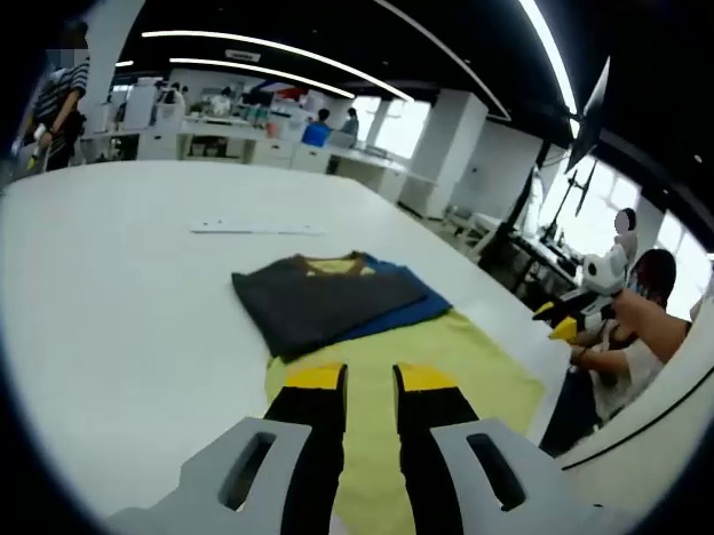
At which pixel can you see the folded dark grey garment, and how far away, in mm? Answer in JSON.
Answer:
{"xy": [319, 296], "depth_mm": 333}

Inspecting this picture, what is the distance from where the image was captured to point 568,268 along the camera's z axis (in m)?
0.54

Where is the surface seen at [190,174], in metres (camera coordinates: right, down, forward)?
(-0.539, -0.293, 0.604)

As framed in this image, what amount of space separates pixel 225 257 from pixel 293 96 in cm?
653.0

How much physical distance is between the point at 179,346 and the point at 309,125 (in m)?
2.51

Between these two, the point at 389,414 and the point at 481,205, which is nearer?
the point at 389,414

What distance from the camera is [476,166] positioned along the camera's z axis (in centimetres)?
405.0

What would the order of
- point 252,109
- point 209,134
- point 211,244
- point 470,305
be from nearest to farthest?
point 211,244, point 470,305, point 209,134, point 252,109

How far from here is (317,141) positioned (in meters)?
2.27

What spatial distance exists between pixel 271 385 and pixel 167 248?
286mm

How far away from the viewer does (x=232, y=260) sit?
34.8 centimetres

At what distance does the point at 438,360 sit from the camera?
0.30 m

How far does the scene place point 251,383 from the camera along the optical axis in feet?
0.66

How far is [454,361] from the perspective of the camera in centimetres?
31.0

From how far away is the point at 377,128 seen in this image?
5227 mm

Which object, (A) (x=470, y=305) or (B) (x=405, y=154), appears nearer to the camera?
(A) (x=470, y=305)

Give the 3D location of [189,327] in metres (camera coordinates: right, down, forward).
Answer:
(-0.190, 0.068, 0.222)

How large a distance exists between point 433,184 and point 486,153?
5.111 ft
